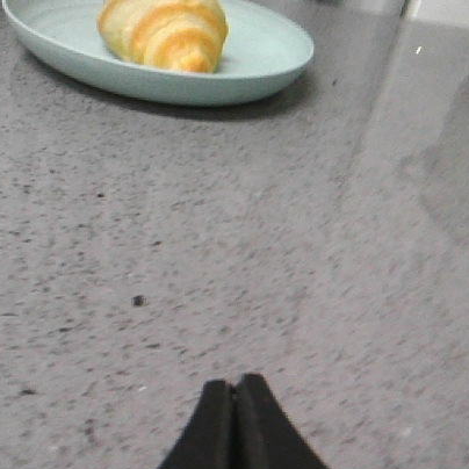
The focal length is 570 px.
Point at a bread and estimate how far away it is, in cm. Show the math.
Location: (179, 35)
Endpoints: (101, 35), (226, 35)
Apparent span = 226 - 101 = 125 px
Actual span ~ 8.1 cm
Distance from the camera = focal length * actual span / apparent span = 570 * 8.1 / 125 = 36.9 cm
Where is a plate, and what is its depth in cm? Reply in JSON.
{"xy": [267, 52], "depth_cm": 42.5}
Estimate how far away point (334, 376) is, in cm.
18.9
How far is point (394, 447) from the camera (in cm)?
17.0
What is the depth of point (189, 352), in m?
0.185
